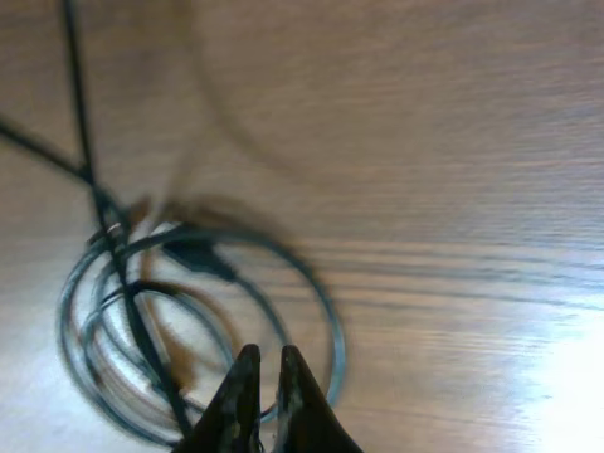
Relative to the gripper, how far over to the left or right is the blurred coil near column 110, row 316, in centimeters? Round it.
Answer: 11 cm left
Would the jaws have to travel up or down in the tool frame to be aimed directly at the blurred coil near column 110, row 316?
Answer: Down
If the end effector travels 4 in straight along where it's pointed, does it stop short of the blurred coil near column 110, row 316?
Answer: Yes
